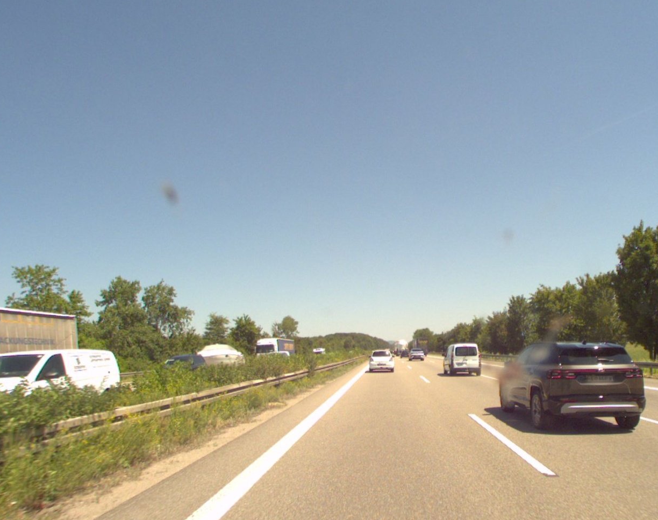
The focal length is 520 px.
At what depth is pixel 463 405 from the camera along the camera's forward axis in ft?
43.4

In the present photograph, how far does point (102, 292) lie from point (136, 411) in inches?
2117

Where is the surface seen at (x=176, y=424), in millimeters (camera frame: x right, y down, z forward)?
(-2490, 2697, 8593)

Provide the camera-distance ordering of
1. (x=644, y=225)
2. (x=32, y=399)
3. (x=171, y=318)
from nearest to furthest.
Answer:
(x=32, y=399), (x=644, y=225), (x=171, y=318)

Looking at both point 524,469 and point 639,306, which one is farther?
point 639,306

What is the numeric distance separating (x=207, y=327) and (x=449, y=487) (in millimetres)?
78817

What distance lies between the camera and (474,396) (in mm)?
15892

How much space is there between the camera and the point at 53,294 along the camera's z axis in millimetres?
45153

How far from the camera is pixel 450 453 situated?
7.06m

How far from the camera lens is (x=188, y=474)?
6.50 meters

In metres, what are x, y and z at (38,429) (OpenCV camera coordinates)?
(-3.25, 1.90, 6.00)

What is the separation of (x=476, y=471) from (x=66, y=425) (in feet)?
16.7

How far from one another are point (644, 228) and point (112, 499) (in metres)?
39.2

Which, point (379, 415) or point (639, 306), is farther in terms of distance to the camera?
point (639, 306)

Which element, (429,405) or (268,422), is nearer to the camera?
(268,422)

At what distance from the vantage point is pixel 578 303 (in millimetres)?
47103

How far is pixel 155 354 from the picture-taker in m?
58.6

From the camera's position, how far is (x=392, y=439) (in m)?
8.50

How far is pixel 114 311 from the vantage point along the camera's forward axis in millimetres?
55655

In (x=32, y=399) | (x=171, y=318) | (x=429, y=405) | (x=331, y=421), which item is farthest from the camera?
(x=171, y=318)

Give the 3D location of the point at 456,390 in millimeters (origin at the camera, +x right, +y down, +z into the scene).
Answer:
(4742, 4728, 18381)

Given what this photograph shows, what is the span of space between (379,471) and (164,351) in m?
58.3

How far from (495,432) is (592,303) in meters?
41.3
